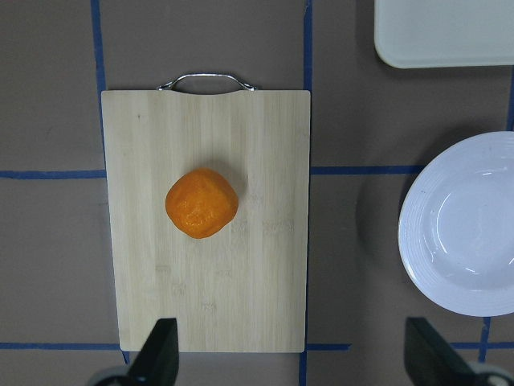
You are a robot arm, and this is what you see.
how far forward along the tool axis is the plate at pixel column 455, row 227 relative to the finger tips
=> The plate at pixel column 455, row 227 is 11.7 inches ahead.
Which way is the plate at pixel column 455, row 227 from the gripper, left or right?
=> For the plate at pixel column 455, row 227, it's right.
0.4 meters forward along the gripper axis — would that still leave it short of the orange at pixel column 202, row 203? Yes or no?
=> no
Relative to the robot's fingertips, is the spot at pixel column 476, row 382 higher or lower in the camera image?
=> In the camera image, the spot at pixel column 476, row 382 appears lower than the robot's fingertips.
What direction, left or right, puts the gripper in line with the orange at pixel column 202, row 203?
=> My answer: left.
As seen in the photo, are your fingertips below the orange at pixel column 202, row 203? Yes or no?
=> Yes.
